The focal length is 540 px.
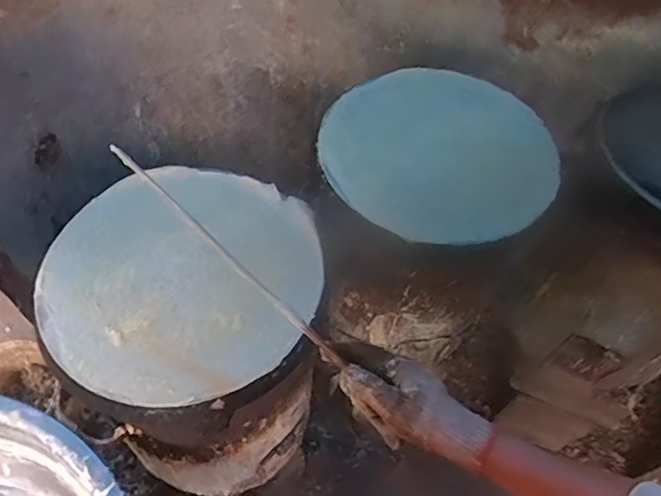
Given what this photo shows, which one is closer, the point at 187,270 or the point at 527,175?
the point at 187,270

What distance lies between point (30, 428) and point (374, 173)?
0.596 metres

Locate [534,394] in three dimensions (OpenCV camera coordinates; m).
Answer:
(0.454, 0.327, 1.238)

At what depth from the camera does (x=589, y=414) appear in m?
1.199

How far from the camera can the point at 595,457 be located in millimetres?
1397

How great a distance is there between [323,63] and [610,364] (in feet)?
2.879

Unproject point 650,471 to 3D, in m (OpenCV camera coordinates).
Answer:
(0.686, 0.479, 1.206)

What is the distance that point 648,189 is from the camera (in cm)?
79.3

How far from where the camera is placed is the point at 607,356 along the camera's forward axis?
3.370 ft

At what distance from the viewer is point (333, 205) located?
0.816m

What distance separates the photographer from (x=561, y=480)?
1.485 ft

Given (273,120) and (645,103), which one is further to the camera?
(273,120)

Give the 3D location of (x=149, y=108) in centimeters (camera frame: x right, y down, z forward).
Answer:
(-44.9, -34.6, 132.5)

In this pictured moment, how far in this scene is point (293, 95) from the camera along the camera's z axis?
1.389 m

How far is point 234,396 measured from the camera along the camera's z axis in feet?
2.083

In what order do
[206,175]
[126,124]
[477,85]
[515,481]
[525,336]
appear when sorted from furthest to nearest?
[126,124]
[525,336]
[477,85]
[206,175]
[515,481]

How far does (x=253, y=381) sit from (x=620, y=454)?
1159mm

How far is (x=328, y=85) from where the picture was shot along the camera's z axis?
132.4cm

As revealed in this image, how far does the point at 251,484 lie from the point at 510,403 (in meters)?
0.660

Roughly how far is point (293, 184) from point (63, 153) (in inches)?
24.86

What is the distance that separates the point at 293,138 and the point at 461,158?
0.757 metres

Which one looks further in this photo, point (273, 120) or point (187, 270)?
point (273, 120)

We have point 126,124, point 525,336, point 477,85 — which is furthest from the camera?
point 126,124
